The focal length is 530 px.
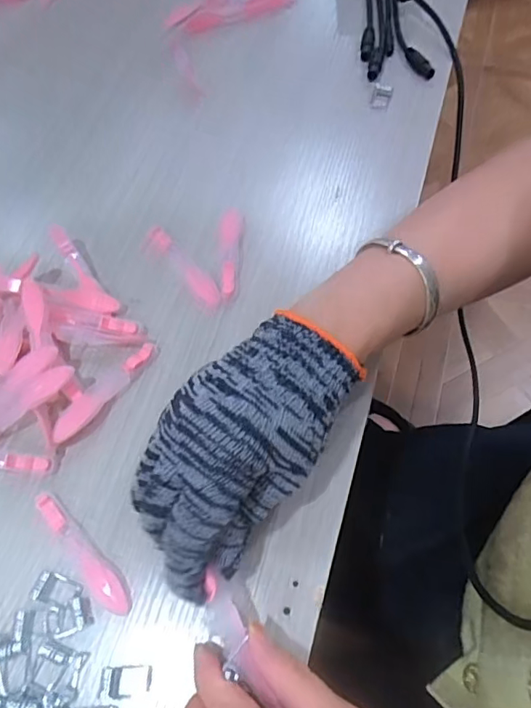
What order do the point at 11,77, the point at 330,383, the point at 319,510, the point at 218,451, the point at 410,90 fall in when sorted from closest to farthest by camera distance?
the point at 218,451 → the point at 330,383 → the point at 319,510 → the point at 410,90 → the point at 11,77

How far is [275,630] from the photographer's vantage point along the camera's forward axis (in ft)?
0.833

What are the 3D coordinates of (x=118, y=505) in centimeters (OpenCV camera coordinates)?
(-8.1, 8.3, 29.0)

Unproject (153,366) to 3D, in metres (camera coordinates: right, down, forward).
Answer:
(-0.068, 0.008, 0.326)

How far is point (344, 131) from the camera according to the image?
0.445 m

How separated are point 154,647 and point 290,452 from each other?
119mm

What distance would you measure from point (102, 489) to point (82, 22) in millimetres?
443

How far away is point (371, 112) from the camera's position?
422 mm

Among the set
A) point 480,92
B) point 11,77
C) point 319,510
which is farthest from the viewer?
point 480,92

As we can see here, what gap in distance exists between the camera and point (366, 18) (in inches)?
18.36

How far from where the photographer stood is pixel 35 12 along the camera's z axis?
51.0 centimetres

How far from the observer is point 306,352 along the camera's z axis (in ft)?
0.819

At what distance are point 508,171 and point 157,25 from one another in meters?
0.362

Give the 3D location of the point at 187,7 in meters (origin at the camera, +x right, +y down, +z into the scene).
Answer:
(-0.068, -0.306, 0.482)

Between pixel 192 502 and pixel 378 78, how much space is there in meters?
0.371

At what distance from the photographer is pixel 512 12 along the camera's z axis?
162.4 cm

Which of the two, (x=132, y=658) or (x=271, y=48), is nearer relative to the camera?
(x=132, y=658)

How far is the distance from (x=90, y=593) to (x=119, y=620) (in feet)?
0.068

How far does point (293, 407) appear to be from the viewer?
0.239 metres

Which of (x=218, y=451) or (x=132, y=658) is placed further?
(x=132, y=658)

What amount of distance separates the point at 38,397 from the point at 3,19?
0.409 meters

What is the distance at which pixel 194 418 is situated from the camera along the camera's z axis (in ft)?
0.767

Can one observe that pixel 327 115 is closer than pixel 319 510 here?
No
